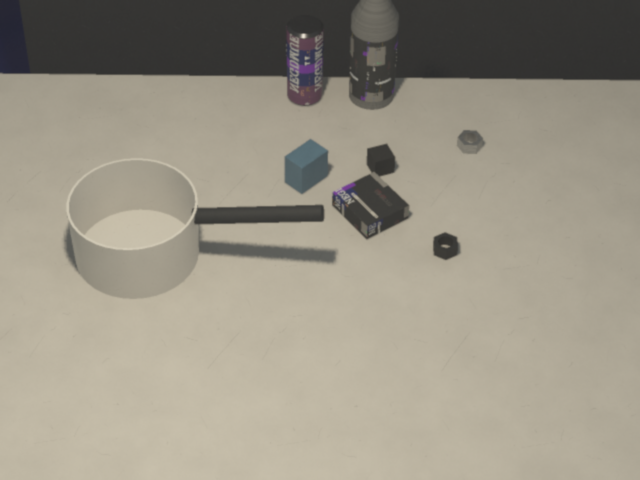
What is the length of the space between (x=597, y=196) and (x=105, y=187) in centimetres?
68.3

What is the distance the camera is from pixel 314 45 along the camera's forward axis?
7.259 feet

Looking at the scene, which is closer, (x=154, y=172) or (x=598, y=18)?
(x=154, y=172)

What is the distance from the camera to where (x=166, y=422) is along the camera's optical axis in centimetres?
188.2

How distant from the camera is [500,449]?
1.861 meters

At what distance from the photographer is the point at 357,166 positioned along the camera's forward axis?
7.232 feet

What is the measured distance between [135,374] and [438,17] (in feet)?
3.318

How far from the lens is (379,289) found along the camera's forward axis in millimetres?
2040

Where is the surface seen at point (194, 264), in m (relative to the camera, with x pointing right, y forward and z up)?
(-0.167, 2.057, -0.033)

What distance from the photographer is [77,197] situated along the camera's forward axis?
6.708ft

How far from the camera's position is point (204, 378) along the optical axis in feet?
6.335

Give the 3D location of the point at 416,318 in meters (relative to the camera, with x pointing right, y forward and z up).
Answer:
(0.125, 2.005, -0.102)

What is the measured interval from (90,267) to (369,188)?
1.319ft

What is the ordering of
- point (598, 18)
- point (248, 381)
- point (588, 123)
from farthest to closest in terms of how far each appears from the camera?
point (598, 18)
point (588, 123)
point (248, 381)

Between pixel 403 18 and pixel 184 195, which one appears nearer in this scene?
pixel 184 195

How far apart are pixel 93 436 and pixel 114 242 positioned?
12.67 inches

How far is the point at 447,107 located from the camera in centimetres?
229.6
